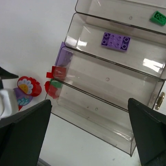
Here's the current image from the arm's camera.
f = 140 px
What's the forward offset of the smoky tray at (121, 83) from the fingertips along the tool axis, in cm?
13.4

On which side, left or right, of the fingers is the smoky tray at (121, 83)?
right

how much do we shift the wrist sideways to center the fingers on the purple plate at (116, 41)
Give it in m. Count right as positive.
0.058

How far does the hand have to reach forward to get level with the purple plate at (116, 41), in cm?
19.6

